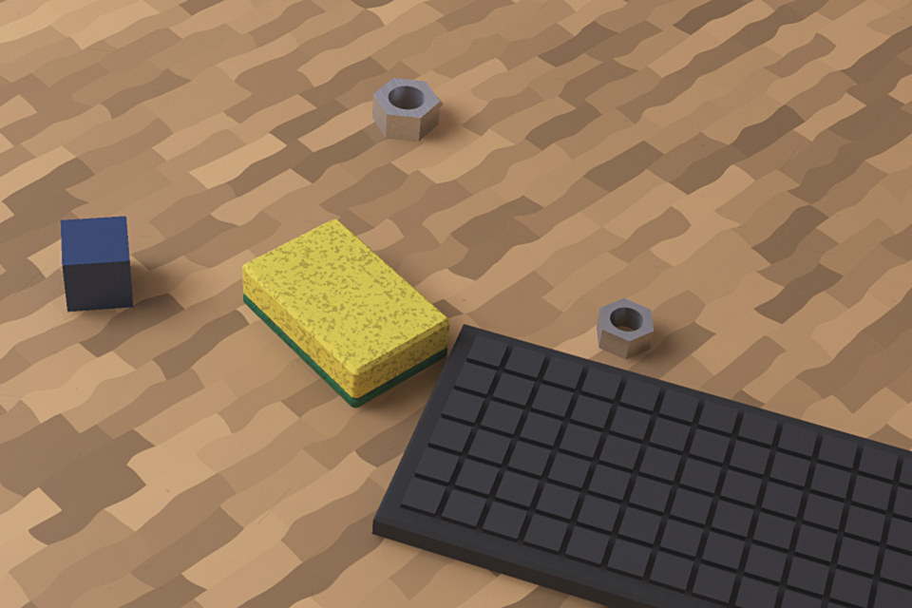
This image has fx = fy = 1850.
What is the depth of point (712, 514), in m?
0.829
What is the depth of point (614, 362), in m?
0.910
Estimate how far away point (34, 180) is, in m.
0.974
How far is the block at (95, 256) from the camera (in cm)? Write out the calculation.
Physical span ≈ 4.4 cm
Endpoints: (92, 218), (99, 308)
Span in pixels = √((99 - 92)² + (308 - 218)²) = 90 px
Distance from the camera = focal length · physical span / span in pixels = 1850 · 4.4 / 90 = 90.4 cm
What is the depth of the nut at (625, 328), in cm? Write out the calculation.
Physical span ≈ 3.1 cm
Endpoints: (625, 299), (625, 359)
Span in pixels = 359 - 299 = 60 px
Distance from the camera = focal length · physical span / span in pixels = 1850 · 3.1 / 60 = 95.6 cm
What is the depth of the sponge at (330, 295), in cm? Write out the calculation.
Physical span ≈ 9.4 cm
Endpoints: (279, 246), (412, 375)
Span in pixels = √((412 - 279)² + (375 - 246)²) = 185 px
Distance from the camera = focal length · physical span / span in pixels = 1850 · 9.4 / 185 = 94.0 cm
